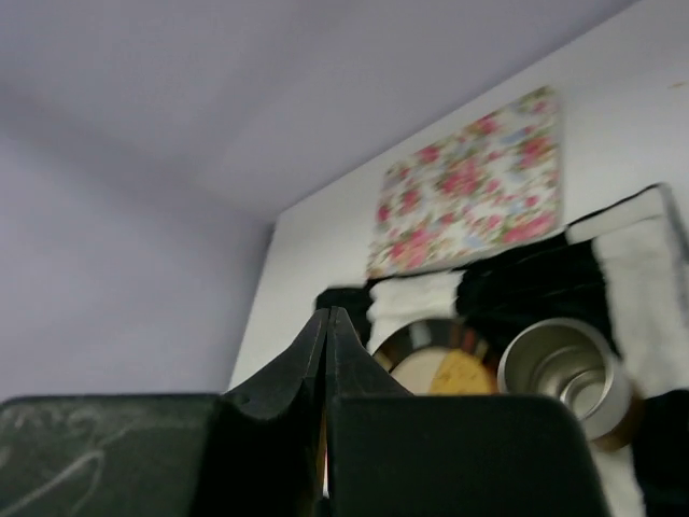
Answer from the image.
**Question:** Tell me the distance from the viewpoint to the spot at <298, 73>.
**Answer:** ~673 mm.

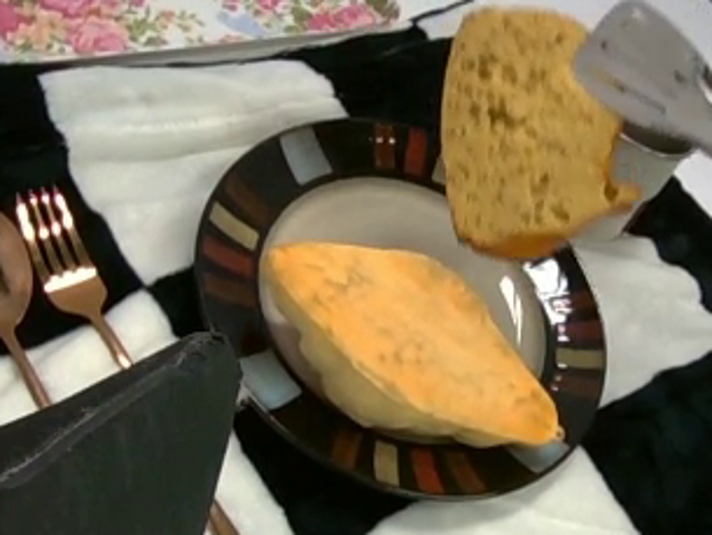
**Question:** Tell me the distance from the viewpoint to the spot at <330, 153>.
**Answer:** ~502 mm.

